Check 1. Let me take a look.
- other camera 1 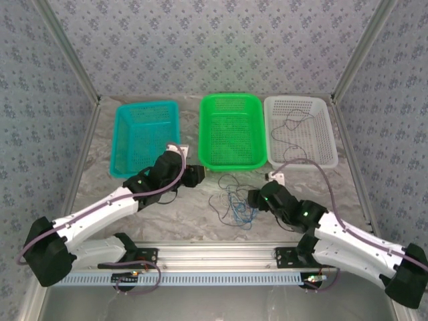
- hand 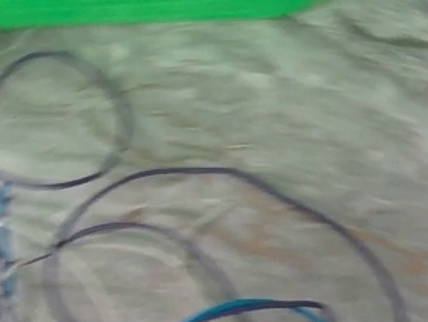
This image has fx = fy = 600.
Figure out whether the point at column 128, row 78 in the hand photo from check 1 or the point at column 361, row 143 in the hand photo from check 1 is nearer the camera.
Between the point at column 361, row 143 in the hand photo from check 1 and the point at column 128, row 78 in the hand photo from check 1, the lens is nearest to the point at column 361, row 143 in the hand photo from check 1.
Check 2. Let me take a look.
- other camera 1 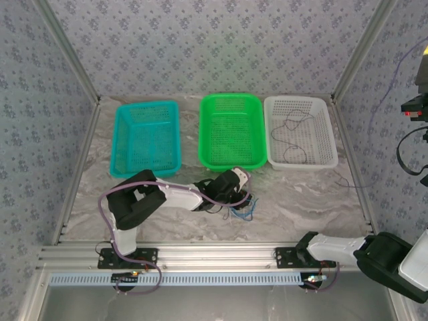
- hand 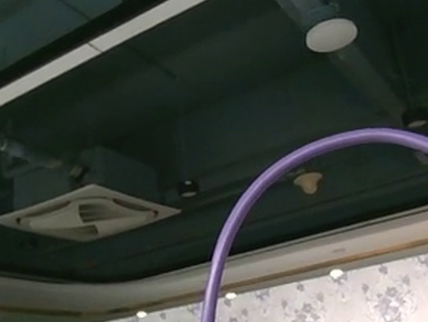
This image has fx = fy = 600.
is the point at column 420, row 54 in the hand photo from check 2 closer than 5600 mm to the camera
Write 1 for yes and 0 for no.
1
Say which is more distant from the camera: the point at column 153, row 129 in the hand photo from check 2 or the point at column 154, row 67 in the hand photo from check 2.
Of the two, the point at column 153, row 129 in the hand photo from check 2 and the point at column 154, row 67 in the hand photo from check 2, the farther is the point at column 153, row 129 in the hand photo from check 2.
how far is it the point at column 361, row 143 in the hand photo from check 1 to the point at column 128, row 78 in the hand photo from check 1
The estimated distance from the point at column 128, row 78 in the hand photo from check 1 to the point at column 361, row 143 in the hand photo from check 1 is 94 mm.
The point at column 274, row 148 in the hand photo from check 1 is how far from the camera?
Relative to the camera, the point at column 274, row 148 in the hand photo from check 1 sits at a depth of 212 mm.
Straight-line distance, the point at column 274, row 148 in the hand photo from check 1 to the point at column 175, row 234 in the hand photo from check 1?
The distance separating the point at column 274, row 148 in the hand photo from check 1 and the point at column 175, row 234 in the hand photo from check 1 is roughly 46 mm.
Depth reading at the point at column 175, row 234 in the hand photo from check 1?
In camera coordinates, the point at column 175, row 234 in the hand photo from check 1 has a depth of 209 mm.
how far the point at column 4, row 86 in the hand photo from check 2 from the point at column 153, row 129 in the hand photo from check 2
Taking depth into account, the point at column 4, row 86 in the hand photo from check 2 and the point at column 153, row 129 in the hand photo from check 2 are 1684 mm apart.
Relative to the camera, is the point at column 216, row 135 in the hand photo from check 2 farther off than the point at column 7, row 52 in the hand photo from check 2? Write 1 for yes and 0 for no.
1
